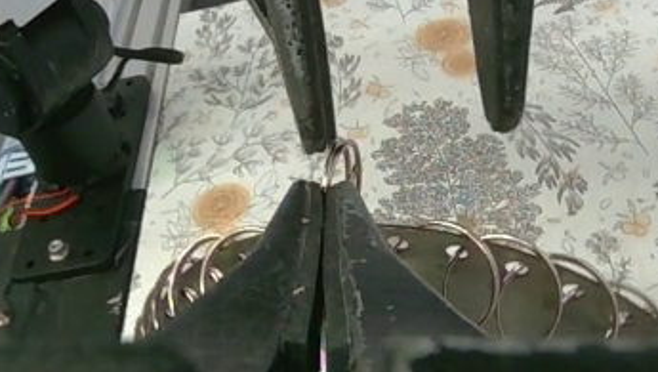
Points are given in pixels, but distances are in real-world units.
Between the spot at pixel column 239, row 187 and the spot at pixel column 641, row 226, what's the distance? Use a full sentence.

A string stretched from the spot at pixel column 239, row 187 to the spot at pixel column 641, row 226 would measure 25.4 centimetres.

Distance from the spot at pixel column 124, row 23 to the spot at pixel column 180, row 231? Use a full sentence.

A straight line from the spot at pixel column 180, row 231 to the spot at pixel column 124, row 23 would be 28.8 centimetres long.

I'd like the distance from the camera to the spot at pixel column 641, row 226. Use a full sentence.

Relative to the camera, the spot at pixel column 641, row 226 sits at a depth of 46.4 centimetres.

